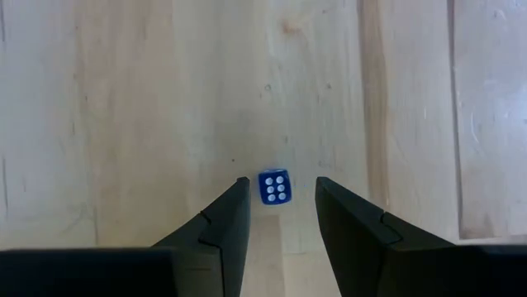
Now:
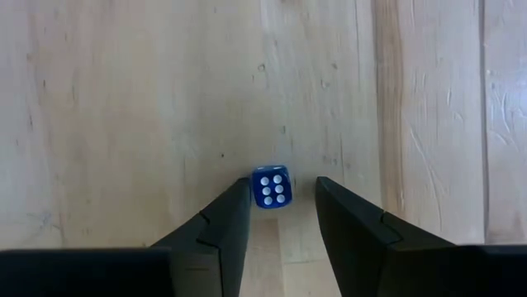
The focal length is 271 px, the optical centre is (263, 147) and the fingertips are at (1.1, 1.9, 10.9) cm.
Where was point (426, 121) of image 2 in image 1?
[407, 133]
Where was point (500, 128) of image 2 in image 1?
[470, 140]
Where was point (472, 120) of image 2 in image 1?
[445, 133]
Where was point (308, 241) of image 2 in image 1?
[306, 234]
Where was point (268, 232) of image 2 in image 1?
[270, 226]
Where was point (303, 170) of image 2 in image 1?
[302, 173]
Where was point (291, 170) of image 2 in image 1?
[291, 172]
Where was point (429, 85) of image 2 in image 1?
[409, 103]
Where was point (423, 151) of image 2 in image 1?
[404, 158]
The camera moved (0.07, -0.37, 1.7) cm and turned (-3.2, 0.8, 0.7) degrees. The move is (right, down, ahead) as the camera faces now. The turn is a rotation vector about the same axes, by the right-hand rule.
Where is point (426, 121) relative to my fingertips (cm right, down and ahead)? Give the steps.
Same point in image 1: (407, 133)
Lens distortion: small
Without the rotation = (407, 133) rotated by (3.2, -0.8, -0.7) degrees = (403, 116)
Parallax in x = 403 - 426 = -23 px
Pixels from centre = 403 - 263 = 140 px
Depth = (focal length × move right - pixels from centre × move ahead) / parallax = (271 × 0.07 - 140 × 1.7) / (-23) = (18.97 - 238) / (-23) = -219.03 / (-23) = 9.5 cm
Right of the camera = (x - centre x) × depth / focal length = (426 - 263) × 9.5 / 271 = 5.7 cm
Down from the camera = (y - centre y) × depth / focal length = (121 - 147) × 9.5 / 271 = -0.9 cm
Offset = (right, down, depth) - fingertips = (5.7, -0.9, 9.5) - (1.1, 1.9, 10.9) = (4.6, -2.8, -1.4) cm
If I closed now, would that point be between the fingertips? no
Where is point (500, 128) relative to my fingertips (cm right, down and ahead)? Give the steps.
Same point in image 1: (470, 140)
Lens distortion: small
Without the rotation = (470, 140) rotated by (3.2, -0.8, -0.7) degrees = (465, 122)
Parallax in x = 465 - 500 = -35 px
Pixels from centre = 465 - 263 = 202 px
Depth = (focal length × move right - pixels from centre × move ahead) / parallax = (271 × 0.07 - 202 × 1.7) / (-35) = (18.97 - 343.4) / (-35) = -324.43 / (-35) = 9.3 cm
Right of the camera ≈ 8.3 cm
Down from the camera ≈ -0.6 cm
Offset = (right, down, depth) - fingertips = (8.3, -0.6, 9.3) - (1.1, 1.9, 10.9) = (7.2, -2.5, -1.6) cm
If I closed now, would that point be between the fingertips? no
